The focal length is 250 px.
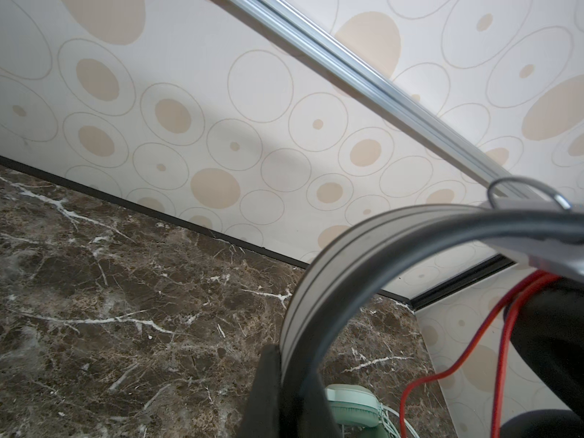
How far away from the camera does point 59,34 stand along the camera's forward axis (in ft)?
1.07

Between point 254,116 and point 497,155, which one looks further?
point 497,155

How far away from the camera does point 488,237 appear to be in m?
0.07

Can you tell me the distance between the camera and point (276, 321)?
0.53 m

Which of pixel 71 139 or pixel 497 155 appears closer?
pixel 71 139

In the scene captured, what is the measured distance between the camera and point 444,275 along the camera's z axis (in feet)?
2.54

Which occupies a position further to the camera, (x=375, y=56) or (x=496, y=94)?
(x=496, y=94)

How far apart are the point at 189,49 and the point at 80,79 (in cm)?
18.0

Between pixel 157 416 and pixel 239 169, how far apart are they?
39.6 cm

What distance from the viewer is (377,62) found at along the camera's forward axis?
364 mm

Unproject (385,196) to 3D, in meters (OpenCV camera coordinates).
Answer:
(0.208, -0.046, 0.555)

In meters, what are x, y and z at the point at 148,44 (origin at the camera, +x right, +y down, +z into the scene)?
(-0.204, -0.231, 0.340)

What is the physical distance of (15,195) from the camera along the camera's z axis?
1.319ft

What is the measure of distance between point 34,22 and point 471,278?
3.470ft

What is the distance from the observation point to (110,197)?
498mm

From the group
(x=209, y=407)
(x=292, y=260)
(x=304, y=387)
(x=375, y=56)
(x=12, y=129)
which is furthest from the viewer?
(x=292, y=260)

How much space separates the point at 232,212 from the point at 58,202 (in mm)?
317

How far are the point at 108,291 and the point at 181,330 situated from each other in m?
0.13

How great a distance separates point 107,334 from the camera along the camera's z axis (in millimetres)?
365

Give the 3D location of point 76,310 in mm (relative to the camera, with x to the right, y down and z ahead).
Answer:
(-327, 129, 360)

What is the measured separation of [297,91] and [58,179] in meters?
0.48

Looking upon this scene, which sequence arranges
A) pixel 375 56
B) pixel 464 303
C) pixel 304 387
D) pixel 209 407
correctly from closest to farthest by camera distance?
pixel 304 387 → pixel 375 56 → pixel 209 407 → pixel 464 303

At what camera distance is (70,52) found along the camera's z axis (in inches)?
13.41
